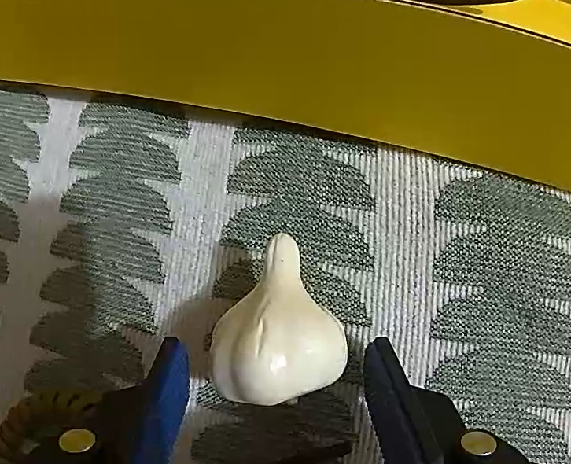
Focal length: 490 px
- Which lies at a shorter distance from the camera: point 158,417 or point 306,302?
- Point 158,417
- Say the depth of point 341,451.
- 12.3cm
- What's the camera's distance to point 338,346?
- 10.9cm
- Depth to point 278,255, please.
- 11.8cm
